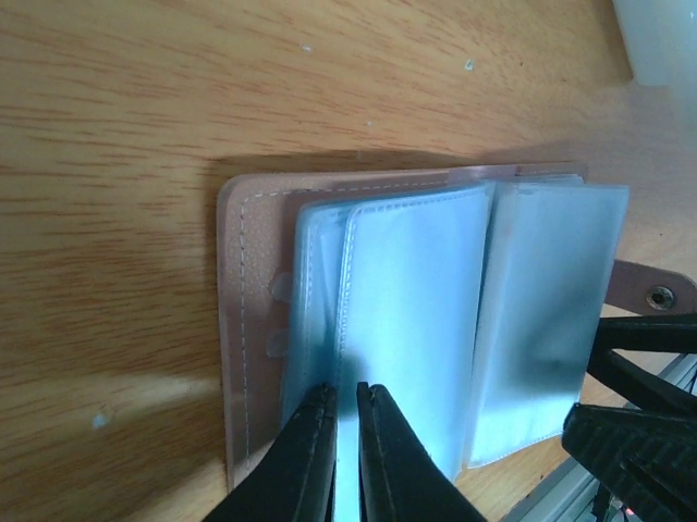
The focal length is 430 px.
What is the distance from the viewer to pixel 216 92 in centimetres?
7.0

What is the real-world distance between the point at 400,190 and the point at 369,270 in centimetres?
2.4

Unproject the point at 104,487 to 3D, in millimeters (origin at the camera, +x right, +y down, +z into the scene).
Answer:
(-43, 41, 75)

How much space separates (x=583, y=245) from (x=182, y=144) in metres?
0.124

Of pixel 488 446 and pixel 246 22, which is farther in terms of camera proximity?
pixel 488 446

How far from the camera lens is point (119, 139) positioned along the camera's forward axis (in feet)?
0.206

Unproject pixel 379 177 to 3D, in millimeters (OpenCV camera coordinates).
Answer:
(8, -18, 97)

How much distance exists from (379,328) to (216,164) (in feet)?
0.164

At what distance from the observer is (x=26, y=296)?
0.060 meters

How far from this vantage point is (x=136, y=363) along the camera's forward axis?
0.240 feet

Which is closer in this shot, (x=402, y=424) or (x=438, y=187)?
(x=402, y=424)

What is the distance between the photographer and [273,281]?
0.085m

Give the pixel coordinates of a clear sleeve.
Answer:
(414, 326)

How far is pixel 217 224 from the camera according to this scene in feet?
0.251

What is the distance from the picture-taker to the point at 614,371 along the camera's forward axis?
0.160 meters

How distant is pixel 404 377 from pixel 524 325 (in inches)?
1.96

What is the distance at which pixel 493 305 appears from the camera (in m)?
0.126
